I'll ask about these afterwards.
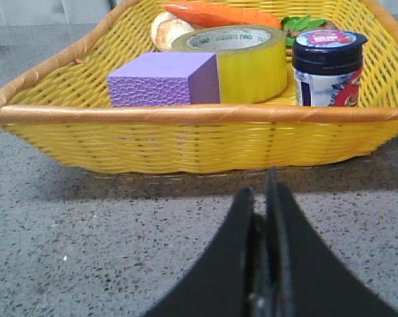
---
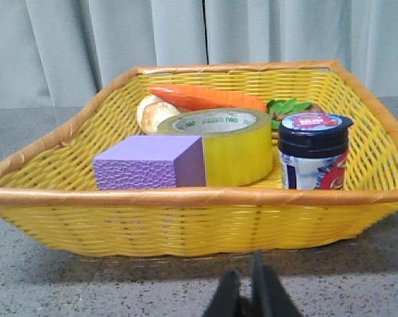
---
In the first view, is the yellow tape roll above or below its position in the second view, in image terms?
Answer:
above
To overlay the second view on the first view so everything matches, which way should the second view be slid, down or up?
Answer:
up
